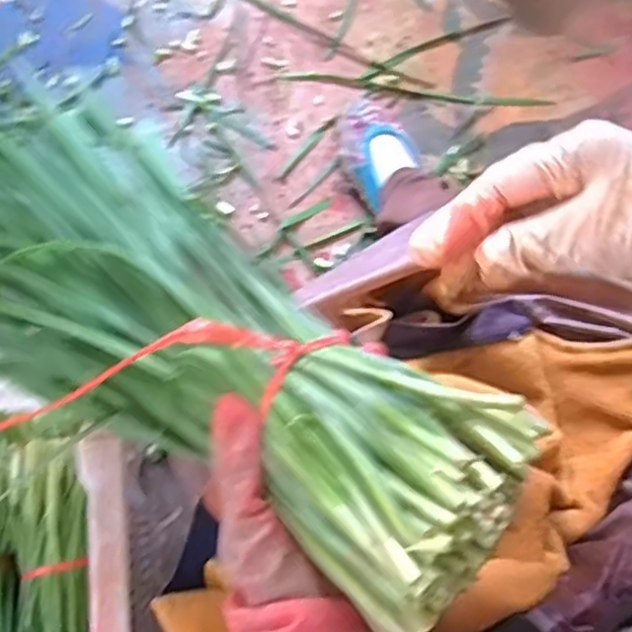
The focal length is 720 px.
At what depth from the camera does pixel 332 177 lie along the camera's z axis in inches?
37.24

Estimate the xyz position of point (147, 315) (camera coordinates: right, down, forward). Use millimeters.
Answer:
(-80, 0, 338)

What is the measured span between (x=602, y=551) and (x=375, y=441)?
0.585 ft

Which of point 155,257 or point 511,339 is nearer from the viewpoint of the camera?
point 155,257

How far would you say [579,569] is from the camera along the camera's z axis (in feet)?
1.254

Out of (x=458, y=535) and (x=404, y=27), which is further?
(x=404, y=27)

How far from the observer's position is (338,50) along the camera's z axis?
1.003 m

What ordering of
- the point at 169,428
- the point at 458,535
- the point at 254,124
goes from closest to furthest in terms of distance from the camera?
the point at 458,535 → the point at 169,428 → the point at 254,124

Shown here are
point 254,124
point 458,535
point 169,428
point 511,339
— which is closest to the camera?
point 458,535

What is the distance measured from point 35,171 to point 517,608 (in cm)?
35.1

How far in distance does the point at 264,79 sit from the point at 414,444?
80.6 cm

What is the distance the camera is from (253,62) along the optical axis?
3.266ft

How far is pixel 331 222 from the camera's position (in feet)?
3.045

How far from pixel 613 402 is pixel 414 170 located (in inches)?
18.28

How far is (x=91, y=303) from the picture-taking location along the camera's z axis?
0.355 meters

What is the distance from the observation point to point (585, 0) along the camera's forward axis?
1030 millimetres

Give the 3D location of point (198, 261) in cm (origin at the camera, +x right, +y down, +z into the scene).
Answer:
(-5.7, -2.6, 34.8)

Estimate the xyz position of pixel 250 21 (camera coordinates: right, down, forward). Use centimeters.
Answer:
(-9.2, -41.1, 101.0)

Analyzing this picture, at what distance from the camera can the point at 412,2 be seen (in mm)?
1034

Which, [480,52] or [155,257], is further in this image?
[480,52]

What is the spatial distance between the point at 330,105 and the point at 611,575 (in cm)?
75.8

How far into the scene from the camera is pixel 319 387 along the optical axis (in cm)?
30.3

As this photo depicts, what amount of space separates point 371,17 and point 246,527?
0.883m
